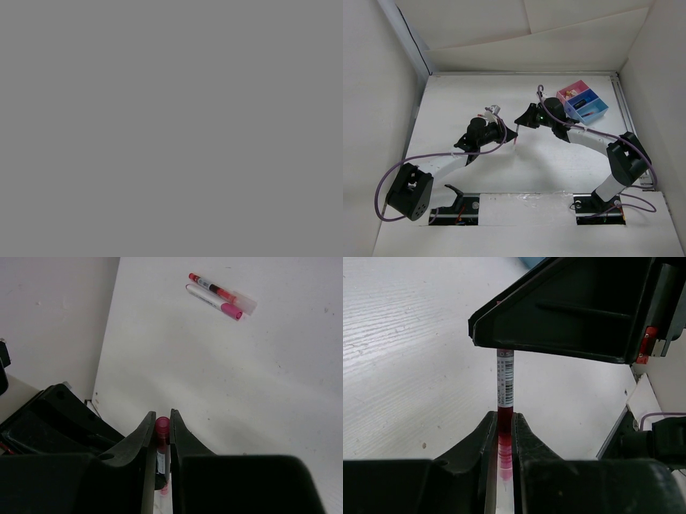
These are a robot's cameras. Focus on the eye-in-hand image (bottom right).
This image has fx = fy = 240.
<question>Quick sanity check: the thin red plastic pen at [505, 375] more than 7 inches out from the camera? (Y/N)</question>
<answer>N.</answer>
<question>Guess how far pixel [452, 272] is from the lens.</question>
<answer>12.3 inches.</answer>
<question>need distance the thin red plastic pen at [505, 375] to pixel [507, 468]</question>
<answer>2.3 inches.</answer>
